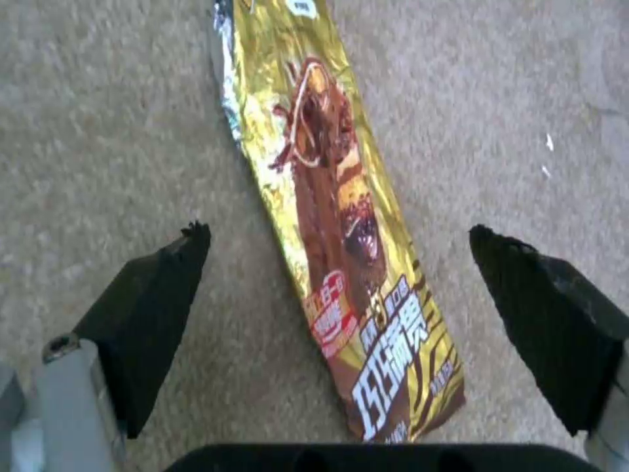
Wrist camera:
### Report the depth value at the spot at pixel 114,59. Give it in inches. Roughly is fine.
5 in

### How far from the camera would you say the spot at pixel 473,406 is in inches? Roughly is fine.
6 in

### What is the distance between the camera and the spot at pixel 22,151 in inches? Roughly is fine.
4 in

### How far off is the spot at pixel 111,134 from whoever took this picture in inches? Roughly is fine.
4 in

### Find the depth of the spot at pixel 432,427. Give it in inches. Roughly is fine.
5 in

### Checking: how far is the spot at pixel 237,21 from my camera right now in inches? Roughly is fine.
5 in

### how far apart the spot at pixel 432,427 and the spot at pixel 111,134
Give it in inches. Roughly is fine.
6 in

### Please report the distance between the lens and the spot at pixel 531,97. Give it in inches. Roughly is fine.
9 in

